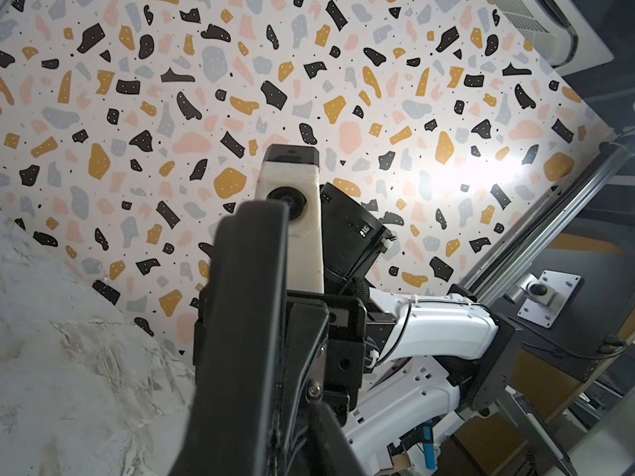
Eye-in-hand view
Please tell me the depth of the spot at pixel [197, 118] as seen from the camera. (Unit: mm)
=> 656 millimeters.
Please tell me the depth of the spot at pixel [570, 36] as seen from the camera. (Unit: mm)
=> 2186 millimeters.
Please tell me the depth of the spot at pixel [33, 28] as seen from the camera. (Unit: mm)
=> 548 millimeters.
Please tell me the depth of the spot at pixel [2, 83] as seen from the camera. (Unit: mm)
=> 549 millimeters.
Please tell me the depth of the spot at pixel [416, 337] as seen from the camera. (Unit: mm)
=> 387 millimeters.
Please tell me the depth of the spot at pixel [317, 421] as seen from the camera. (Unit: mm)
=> 86 millimeters.
